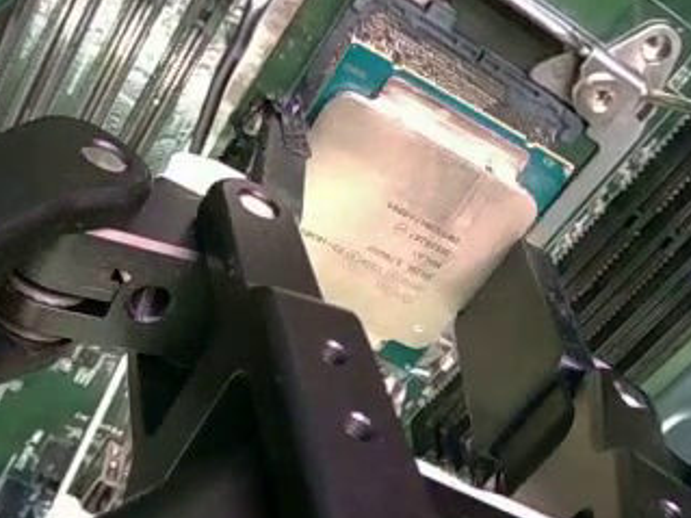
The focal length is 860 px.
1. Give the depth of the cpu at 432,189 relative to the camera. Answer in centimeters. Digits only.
15.1
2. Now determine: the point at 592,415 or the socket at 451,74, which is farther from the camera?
socket at 451,74
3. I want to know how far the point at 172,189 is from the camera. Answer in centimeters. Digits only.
12.0
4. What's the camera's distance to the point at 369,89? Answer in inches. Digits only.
5.8
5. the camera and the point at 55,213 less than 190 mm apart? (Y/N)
Y
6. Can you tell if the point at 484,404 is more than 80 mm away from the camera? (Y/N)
Y
